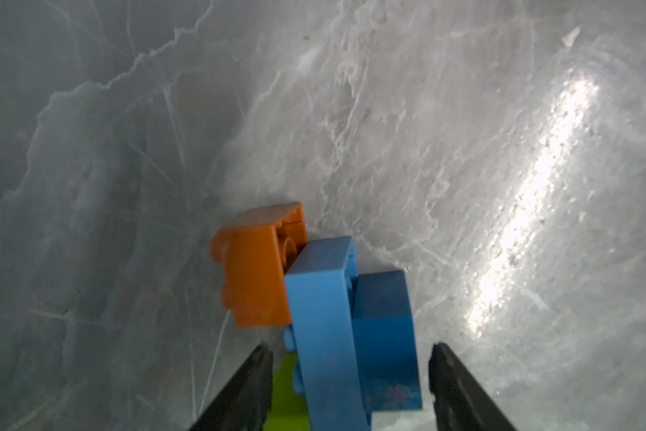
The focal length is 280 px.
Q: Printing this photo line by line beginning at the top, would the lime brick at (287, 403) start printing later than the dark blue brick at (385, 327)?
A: yes
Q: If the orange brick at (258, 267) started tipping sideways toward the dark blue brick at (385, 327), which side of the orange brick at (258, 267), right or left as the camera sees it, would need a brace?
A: right
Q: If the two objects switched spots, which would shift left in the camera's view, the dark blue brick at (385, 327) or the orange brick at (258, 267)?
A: the dark blue brick
